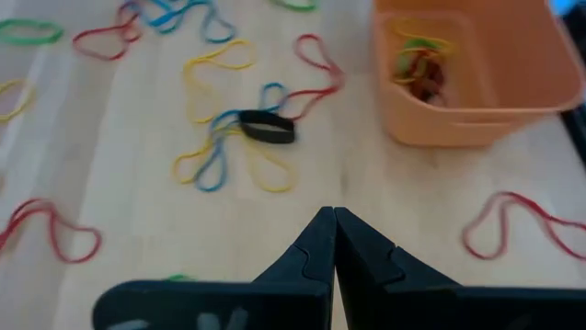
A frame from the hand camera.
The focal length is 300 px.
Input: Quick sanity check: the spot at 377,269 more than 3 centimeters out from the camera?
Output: Yes.
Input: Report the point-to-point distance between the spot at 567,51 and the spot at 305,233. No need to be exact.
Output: Estimated: 28 centimeters.
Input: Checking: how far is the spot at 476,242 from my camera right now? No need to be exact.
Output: I'd estimate 25 centimeters.
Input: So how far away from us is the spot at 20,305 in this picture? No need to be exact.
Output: The depth is 23 centimeters.
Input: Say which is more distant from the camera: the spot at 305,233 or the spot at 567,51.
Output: My answer is the spot at 567,51.
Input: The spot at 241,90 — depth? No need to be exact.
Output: Depth: 32 centimeters.
